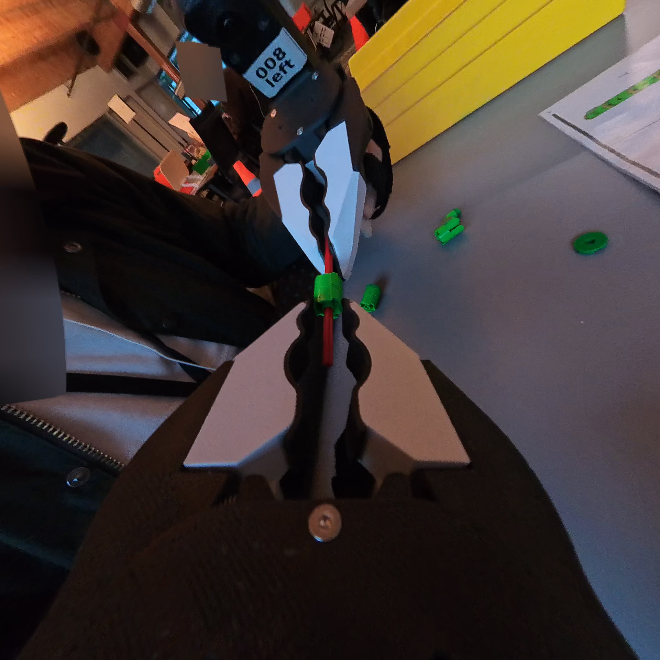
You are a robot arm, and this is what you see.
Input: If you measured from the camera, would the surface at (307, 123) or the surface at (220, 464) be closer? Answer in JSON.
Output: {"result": "surface at (220, 464)"}
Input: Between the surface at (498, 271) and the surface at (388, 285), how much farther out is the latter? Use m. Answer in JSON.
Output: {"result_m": 0.067}
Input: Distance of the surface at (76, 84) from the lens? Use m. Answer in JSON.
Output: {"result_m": 4.554}
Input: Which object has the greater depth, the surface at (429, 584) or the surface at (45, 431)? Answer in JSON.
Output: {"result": "surface at (45, 431)"}
